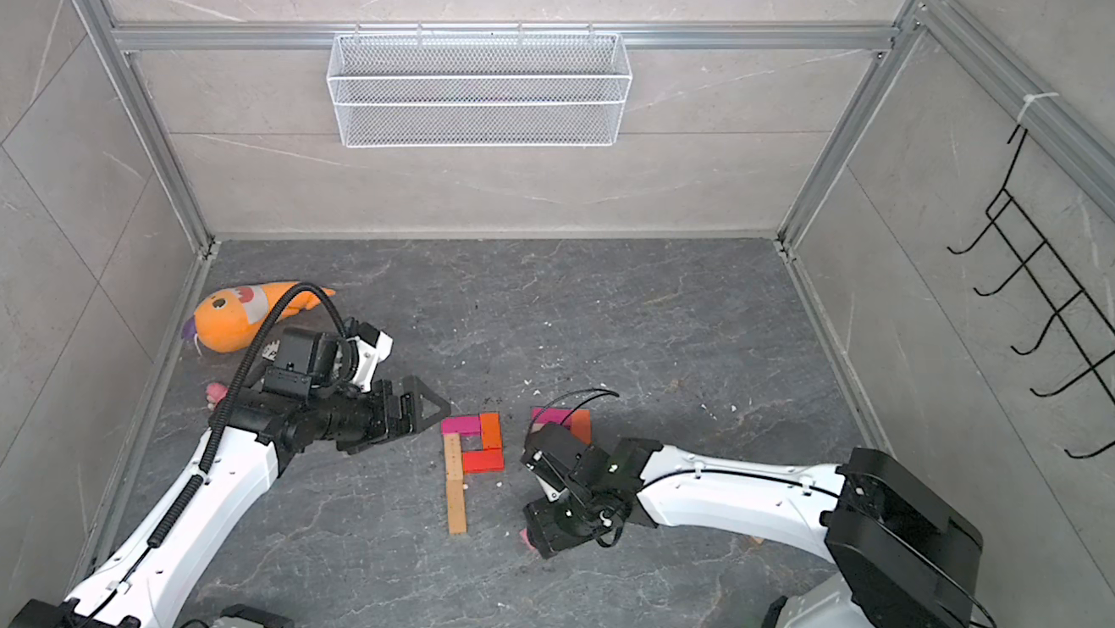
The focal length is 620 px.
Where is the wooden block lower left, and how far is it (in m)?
(456, 509), 0.876 m
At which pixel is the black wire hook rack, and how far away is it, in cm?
(1035, 253), 73.6 cm
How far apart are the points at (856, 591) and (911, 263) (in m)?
0.693
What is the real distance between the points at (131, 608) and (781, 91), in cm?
111.3
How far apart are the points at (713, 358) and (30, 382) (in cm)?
101.7
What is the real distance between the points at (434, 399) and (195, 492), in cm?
30.4
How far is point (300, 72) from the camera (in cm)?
100.0
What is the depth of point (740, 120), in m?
1.076
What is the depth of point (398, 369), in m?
1.038
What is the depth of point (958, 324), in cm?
87.3
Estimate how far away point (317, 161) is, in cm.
113.3
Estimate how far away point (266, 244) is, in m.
1.219
